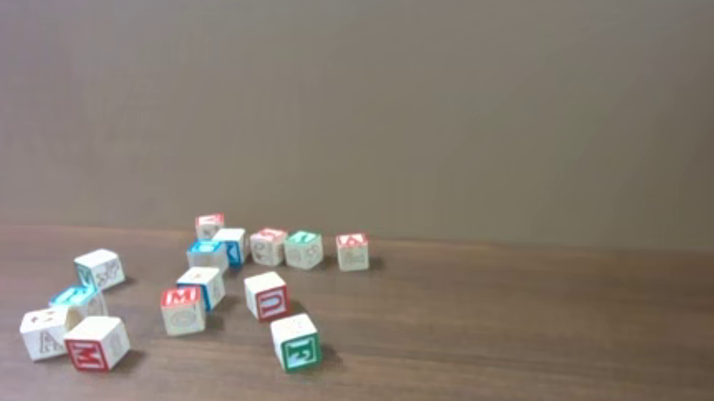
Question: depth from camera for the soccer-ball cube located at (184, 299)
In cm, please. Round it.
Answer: It's roughly 46 cm from the lens.

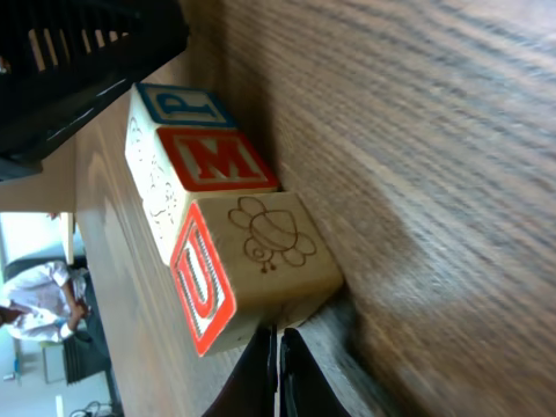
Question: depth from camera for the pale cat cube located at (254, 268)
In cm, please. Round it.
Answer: It's roughly 8 cm from the lens.

